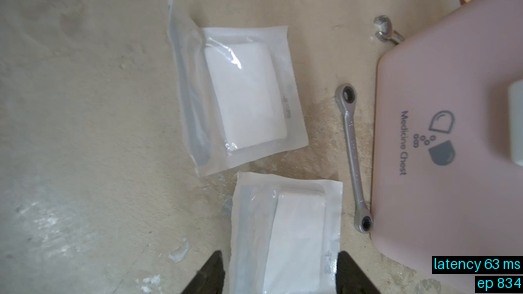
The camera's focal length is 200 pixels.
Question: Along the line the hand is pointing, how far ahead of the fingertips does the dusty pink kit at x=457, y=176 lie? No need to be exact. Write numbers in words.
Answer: two inches

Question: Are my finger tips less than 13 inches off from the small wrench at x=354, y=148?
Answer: yes

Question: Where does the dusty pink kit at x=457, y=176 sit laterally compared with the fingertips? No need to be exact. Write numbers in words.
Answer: right five inches

